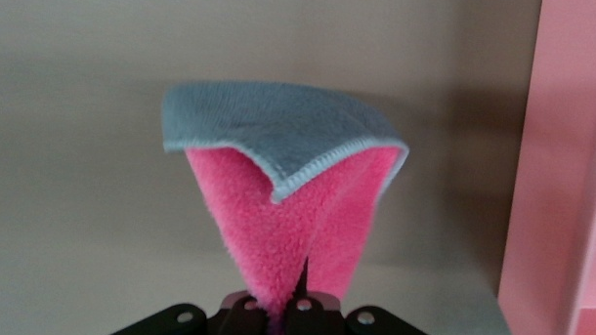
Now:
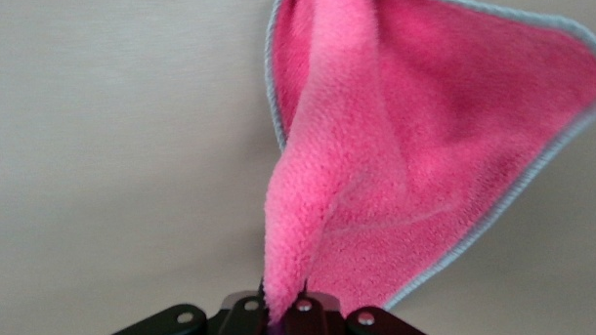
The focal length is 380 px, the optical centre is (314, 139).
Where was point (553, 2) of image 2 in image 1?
[147, 90]
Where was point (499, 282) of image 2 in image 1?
[92, 239]
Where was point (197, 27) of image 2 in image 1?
out of view
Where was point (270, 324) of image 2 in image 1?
on the gripper
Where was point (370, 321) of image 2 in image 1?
on the gripper
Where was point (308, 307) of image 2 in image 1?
on the gripper
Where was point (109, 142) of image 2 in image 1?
out of view
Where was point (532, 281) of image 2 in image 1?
[112, 246]
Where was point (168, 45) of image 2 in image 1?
out of view
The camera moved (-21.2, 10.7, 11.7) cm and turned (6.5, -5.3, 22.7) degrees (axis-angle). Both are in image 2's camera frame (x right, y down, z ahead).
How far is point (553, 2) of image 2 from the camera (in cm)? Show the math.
Same point in image 1: (147, 90)
Lens distortion: small
With the camera's turn undone = (147, 90) rotated by (-6.5, 5.3, -22.7) degrees = (189, 192)
Shift in x = 189 - 553 = -364 px
Pixels from centre = 189 - 314 = -125 px
Depth = (focal length * move right - pixels from centre * move ahead) / shift = (380 * (-21.2) - (-125) * 11.7) / (-364) = (-8056 - (-1462.5)) / (-364) = -6593.5 / (-364) = 18.1 cm
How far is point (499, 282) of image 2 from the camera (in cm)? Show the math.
Same point in image 1: (92, 239)
Lens distortion: small
With the camera's turn undone = (92, 239) rotated by (-6.5, 5.3, -22.7) degrees = (190, 353)
Shift in x = 190 - 499 = -309 px
Pixels from centre = 190 - 314 = -124 px
Depth = (focal length * move right - pixels from centre * move ahead) / shift = (380 * (-21.2) - (-124) * 11.7) / (-309) = (-8056 - (-1450.8)) / (-309) = -6605.2 / (-309) = 21.4 cm
